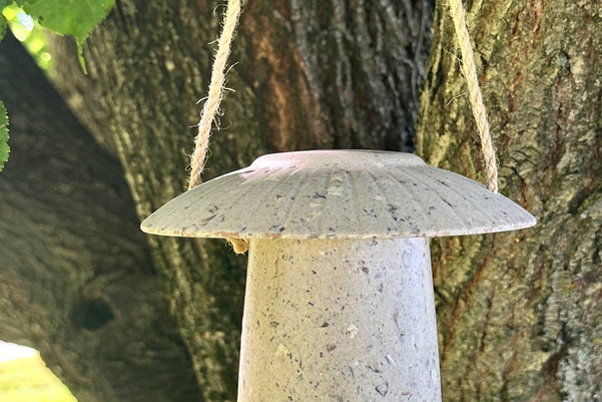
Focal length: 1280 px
Q1. Can you tell me which is farther away, the feeder roof or the spot at 601,313?
A1. The spot at 601,313

Q2. Can you tell me which is farther away, the spot at 496,71 or the spot at 337,41?
A2. The spot at 337,41

Q3. Could you estimate how far the spot at 525,384 is from the camera (centimeters)? Roughly is fine.
A3. 72 cm

Q4. How far do you reckon the spot at 337,41 is from the feeder roof at 338,202 (centimeters)? Roughly is fine.
A4. 34 cm

Q5. What is the distance between the spot at 496,71 and the spot at 525,384, measured point to point (centimeters)? Roughly is fine.
A5. 19 cm

